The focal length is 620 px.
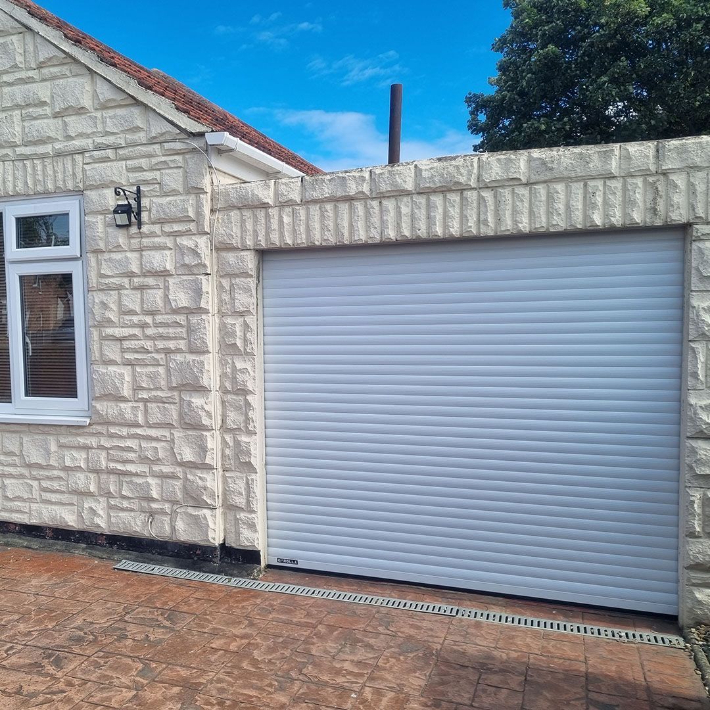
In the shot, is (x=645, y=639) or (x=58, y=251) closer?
(x=645, y=639)

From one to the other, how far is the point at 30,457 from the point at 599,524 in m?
4.96

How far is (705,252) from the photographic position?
4.00m

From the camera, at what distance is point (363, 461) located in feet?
16.5

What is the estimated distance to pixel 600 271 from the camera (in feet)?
14.3

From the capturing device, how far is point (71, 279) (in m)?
5.63

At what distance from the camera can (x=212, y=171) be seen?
5.11m

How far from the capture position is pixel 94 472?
557 centimetres

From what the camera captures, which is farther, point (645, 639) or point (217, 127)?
point (217, 127)

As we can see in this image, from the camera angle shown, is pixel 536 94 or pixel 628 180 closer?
pixel 628 180

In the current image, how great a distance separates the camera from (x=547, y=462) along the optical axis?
179 inches

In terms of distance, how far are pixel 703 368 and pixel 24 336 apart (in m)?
5.71

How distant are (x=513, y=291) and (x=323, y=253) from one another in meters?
1.54

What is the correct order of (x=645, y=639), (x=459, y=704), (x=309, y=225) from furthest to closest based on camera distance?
1. (x=309, y=225)
2. (x=645, y=639)
3. (x=459, y=704)

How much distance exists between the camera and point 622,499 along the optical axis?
4375 millimetres

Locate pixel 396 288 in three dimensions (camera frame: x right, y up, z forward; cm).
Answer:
(33, 52, 486)

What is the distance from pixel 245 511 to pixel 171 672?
156 cm

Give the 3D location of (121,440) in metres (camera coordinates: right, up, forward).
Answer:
(-2.05, -0.75, 5.44)

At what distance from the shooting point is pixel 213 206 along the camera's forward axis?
5.12m

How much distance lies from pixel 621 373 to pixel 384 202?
2.12m

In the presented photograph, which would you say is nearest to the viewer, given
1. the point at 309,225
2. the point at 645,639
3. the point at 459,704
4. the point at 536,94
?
the point at 459,704

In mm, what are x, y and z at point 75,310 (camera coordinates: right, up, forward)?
(-2520, 401, 5594)

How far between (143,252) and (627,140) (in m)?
11.7
